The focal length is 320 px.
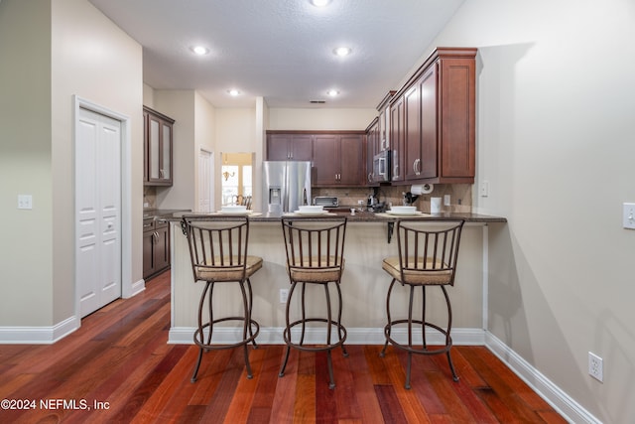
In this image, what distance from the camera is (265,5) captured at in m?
2.86

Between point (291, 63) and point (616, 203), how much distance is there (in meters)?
3.63

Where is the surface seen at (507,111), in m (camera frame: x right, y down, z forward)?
(1.29, -0.68, 2.19)

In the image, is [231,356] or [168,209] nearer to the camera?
[231,356]

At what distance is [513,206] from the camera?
2.17m

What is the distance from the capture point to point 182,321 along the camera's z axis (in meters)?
2.58

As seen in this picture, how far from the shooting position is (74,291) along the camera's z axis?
2811 millimetres

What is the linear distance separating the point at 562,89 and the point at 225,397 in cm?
254

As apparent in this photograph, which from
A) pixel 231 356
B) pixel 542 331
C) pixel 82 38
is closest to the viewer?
pixel 542 331

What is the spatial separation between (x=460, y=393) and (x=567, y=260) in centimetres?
97

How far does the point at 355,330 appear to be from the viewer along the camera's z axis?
2557 mm

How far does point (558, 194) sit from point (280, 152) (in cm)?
468

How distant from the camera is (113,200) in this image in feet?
11.3

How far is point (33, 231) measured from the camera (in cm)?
255

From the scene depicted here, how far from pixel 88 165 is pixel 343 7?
276 cm

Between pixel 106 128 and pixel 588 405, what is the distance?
4.28 metres

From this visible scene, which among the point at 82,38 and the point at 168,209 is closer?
the point at 82,38

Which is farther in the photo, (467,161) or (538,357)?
(467,161)

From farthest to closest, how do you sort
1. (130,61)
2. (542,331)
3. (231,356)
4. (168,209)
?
(168,209) > (130,61) > (231,356) > (542,331)

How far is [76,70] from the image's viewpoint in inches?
110

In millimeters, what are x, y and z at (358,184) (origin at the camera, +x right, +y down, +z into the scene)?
(758, -512, 5949)

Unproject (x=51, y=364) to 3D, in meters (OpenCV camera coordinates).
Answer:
(-1.84, 1.05, 2.23)

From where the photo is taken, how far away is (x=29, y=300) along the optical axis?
256 centimetres
